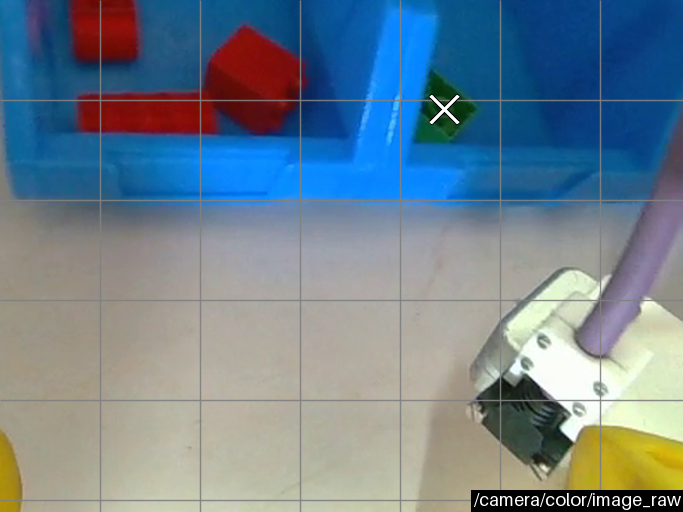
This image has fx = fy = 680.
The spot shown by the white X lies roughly 11.7 in from the fingertips.
